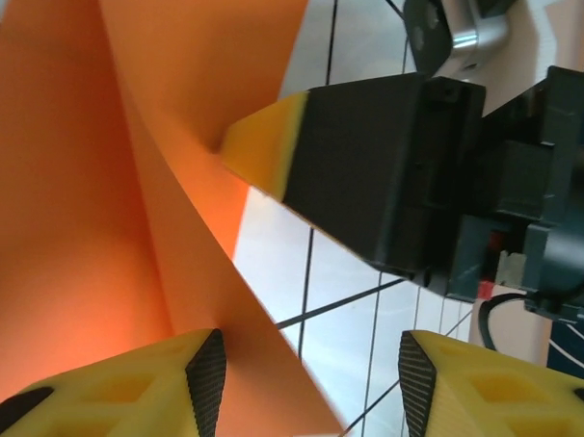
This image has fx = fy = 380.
- how much left or right till im lined up with the paper at (x=116, y=167)
(in mm)
- 60 mm left
- I need the approach-axis distance from the fingertips to the paper at (x=116, y=167). (in mm)
- 40 mm
- On the wrist camera, does the arm need to shift up or down to be pointed dead at the paper at (x=116, y=167)?
- up
